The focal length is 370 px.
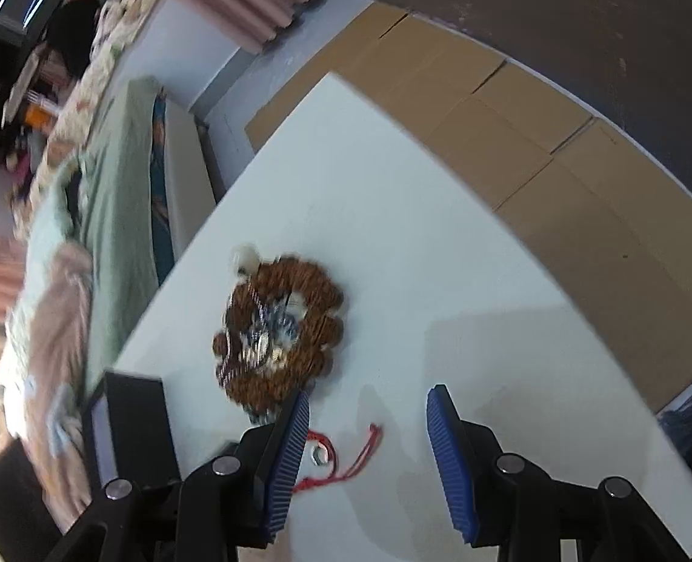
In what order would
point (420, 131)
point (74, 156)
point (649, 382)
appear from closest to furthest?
point (649, 382), point (420, 131), point (74, 156)

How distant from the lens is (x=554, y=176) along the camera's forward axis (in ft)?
1.812

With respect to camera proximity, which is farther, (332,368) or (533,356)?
(332,368)

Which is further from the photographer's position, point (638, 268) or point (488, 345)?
point (638, 268)

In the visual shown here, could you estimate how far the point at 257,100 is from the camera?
128.8 centimetres

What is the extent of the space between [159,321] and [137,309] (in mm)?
256

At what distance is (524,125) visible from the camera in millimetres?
607

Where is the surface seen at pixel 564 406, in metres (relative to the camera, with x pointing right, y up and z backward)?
(0.080, -0.046, -0.114)

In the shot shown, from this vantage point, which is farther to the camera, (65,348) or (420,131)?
(420,131)

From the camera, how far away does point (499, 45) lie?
659 mm

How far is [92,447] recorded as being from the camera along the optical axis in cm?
28.6

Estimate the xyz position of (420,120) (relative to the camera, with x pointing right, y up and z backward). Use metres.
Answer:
(0.162, 0.359, -0.766)

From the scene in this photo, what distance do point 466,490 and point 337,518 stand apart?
125 millimetres

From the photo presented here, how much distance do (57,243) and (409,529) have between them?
3.062 feet

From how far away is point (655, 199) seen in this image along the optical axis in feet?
1.411

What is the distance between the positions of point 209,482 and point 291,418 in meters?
0.033

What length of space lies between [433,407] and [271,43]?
174.1 centimetres

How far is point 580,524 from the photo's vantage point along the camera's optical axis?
5.7cm

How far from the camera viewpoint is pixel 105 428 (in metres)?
0.307

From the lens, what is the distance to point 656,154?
430 millimetres

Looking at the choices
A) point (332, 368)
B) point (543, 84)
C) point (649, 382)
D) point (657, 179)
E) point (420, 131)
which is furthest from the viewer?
point (420, 131)

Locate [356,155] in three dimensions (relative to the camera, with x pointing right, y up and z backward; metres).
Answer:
(0.006, 0.076, -0.216)

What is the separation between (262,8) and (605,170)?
1.369 metres
